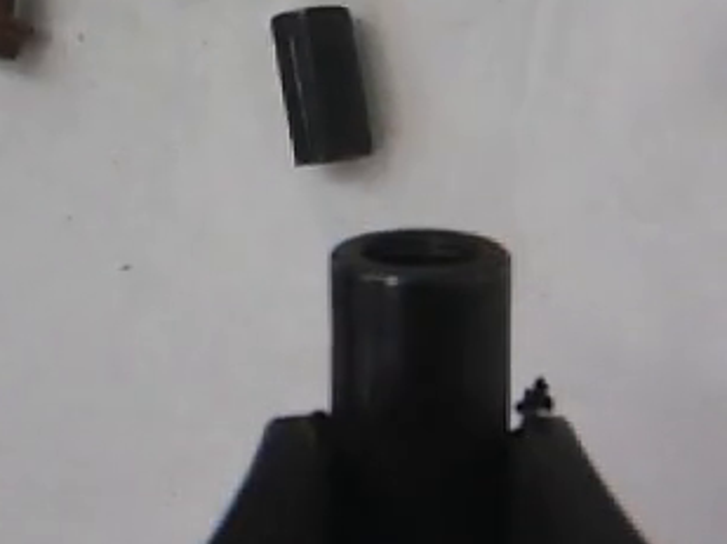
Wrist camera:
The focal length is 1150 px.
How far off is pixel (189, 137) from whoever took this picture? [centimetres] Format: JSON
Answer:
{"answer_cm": 27.7}
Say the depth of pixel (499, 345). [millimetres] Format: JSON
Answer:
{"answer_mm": 116}
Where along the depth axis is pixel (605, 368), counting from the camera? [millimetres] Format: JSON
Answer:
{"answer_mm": 260}
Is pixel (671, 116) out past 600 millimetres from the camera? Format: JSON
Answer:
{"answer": false}
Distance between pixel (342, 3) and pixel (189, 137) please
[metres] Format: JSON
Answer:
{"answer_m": 0.049}
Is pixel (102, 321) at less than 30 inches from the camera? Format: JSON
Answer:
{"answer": true}
